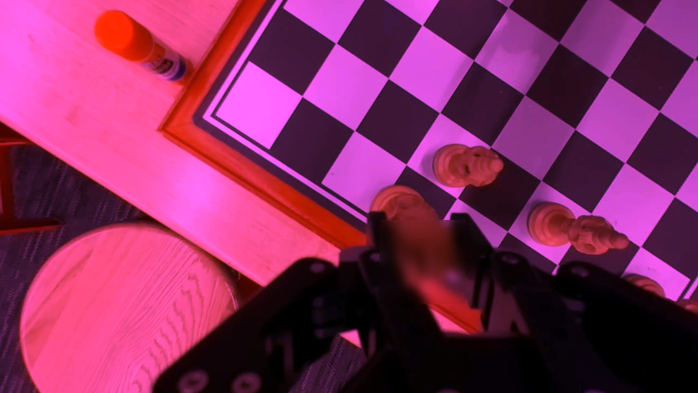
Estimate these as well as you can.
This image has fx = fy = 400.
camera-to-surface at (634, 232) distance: 26.2 cm
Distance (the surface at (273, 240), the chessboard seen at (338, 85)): 11.3 cm
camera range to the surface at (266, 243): 27.6 cm
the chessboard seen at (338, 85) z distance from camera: 25.3 cm
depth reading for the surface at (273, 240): 27.6 cm
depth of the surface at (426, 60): 25.4 cm
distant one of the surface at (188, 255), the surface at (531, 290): The surface at (188, 255)
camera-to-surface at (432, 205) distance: 25.8 cm
